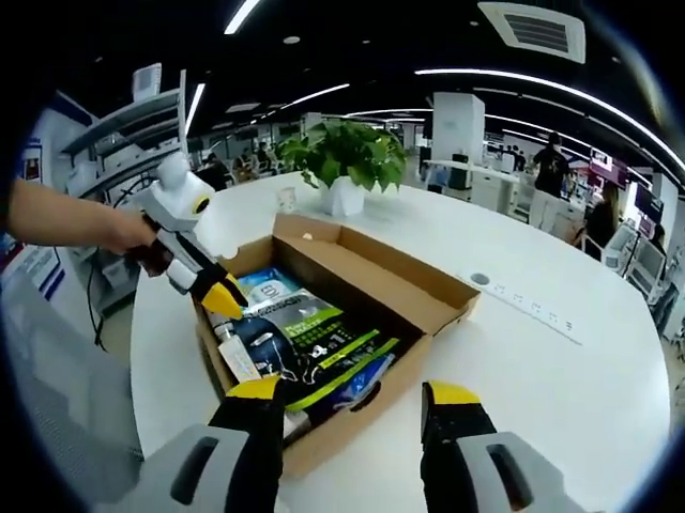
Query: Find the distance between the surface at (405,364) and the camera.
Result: roughly 156 millimetres
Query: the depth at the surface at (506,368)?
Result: roughly 223 millimetres
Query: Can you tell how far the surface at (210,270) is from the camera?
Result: roughly 238 millimetres
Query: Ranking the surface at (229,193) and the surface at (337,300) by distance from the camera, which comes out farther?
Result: the surface at (229,193)
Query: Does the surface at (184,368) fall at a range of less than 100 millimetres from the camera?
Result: nope
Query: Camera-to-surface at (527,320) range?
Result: roughly 289 millimetres
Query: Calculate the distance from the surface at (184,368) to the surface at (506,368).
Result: roughly 428 millimetres
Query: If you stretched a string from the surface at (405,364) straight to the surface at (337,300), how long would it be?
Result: roughly 124 millimetres
